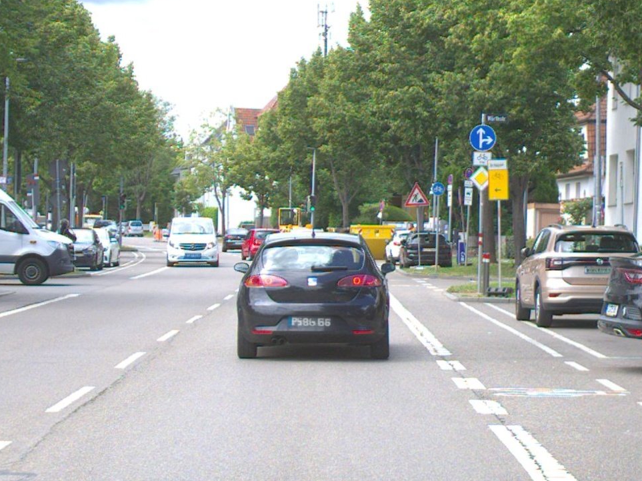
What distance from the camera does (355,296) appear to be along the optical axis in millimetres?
24835

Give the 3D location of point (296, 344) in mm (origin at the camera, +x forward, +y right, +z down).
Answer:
(25062, -268, 1139)

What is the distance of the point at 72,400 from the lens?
19295 mm

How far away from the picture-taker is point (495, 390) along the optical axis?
20.8 meters

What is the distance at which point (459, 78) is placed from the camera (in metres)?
68.7

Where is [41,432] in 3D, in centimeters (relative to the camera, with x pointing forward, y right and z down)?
(1666, -204, 139)

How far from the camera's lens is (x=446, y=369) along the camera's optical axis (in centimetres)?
2406

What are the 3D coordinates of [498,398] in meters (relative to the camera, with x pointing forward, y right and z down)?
(19.79, 1.54, 1.36)

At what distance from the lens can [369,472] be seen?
46.3 ft

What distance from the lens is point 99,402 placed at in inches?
766

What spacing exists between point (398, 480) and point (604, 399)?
684 cm

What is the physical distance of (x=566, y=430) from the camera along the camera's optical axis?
17.1m

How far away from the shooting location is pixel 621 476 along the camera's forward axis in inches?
551

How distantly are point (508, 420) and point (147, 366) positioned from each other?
723 cm
